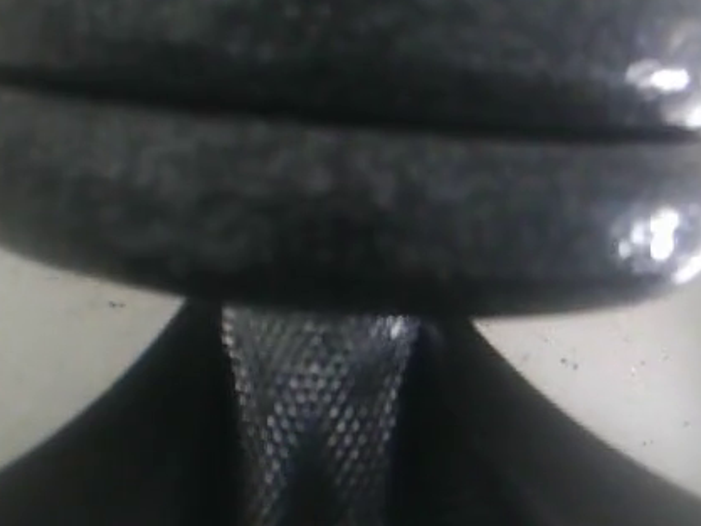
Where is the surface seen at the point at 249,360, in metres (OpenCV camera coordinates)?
(-0.011, 0.011, 0.093)

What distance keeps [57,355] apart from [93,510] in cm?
8.1

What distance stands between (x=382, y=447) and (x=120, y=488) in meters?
0.034

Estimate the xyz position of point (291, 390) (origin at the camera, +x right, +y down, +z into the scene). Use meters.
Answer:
(-0.006, 0.014, 0.092)

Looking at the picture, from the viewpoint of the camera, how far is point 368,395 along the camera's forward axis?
94mm

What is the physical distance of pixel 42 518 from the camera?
67 millimetres

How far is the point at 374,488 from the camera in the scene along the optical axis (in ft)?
0.318

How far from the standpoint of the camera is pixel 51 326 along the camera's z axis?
0.143 m

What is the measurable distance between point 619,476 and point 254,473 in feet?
0.131

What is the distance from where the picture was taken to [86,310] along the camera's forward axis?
14.5cm

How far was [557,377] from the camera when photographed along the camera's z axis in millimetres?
190

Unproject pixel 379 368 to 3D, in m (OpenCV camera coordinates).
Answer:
(0.003, 0.012, 0.093)

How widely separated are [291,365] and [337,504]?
0.055 feet

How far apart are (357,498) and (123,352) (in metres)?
0.067

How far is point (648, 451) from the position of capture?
0.200 m

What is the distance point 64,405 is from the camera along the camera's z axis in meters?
0.145

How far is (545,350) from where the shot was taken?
0.616 ft
